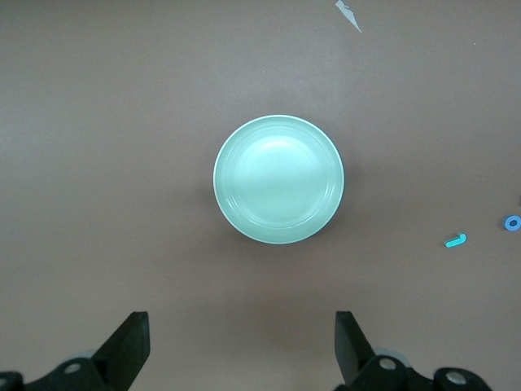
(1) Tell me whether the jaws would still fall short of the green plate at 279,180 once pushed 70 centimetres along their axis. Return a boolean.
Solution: false
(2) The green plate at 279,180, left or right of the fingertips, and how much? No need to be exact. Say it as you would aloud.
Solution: four centimetres to the right
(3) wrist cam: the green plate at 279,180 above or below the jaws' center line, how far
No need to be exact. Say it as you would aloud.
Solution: six centimetres up
